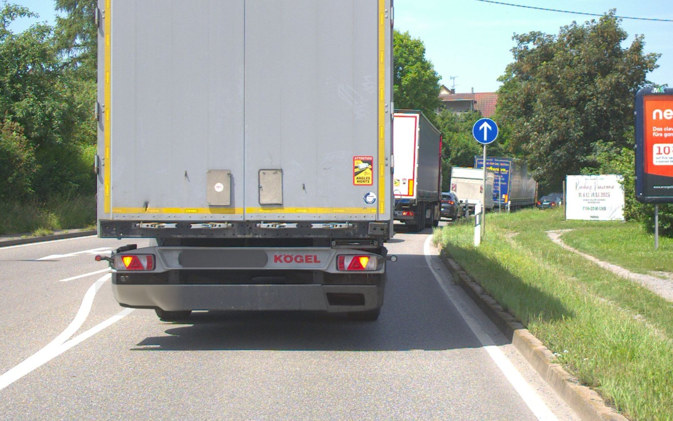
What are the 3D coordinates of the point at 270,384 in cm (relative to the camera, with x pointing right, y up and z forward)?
(-49, -128, 991)

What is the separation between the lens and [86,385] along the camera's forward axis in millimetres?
9861

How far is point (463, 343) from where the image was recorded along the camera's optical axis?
40.5 ft

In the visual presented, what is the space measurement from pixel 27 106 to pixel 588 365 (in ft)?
96.6

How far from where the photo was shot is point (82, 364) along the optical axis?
35.9 feet

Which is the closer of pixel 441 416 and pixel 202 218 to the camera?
pixel 441 416

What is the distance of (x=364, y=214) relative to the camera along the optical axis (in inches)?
446

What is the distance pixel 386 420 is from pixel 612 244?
29.0 meters

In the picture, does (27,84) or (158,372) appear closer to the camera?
(158,372)

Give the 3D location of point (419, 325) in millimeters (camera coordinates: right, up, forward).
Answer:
(865, -1192, 13981)

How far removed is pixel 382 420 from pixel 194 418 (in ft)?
3.89

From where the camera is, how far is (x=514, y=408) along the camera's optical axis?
8866mm

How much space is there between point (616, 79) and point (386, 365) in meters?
45.6

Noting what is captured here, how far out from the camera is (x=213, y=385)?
1080 centimetres

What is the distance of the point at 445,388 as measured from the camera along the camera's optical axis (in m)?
9.70

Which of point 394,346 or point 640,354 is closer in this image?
point 640,354

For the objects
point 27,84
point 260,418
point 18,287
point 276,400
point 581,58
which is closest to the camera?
point 260,418

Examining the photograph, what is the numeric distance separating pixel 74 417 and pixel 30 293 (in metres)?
9.18

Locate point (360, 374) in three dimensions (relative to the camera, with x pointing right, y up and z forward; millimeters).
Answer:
(190, -1297, 10658)

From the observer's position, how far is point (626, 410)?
781 centimetres

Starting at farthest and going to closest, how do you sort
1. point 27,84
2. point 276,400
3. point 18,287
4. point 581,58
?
point 581,58, point 27,84, point 18,287, point 276,400

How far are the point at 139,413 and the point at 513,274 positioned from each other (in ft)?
35.0

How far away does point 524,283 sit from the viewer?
17042mm
